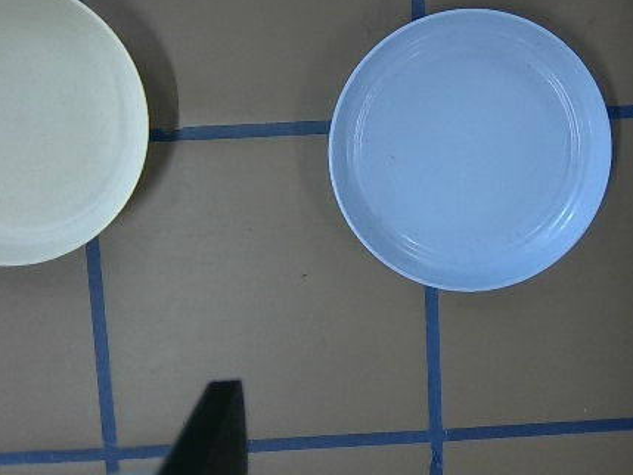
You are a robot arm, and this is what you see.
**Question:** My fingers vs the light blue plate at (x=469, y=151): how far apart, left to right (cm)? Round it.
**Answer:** Right 4 cm.

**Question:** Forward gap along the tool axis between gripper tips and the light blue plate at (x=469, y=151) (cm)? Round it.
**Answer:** Approx. 35 cm.

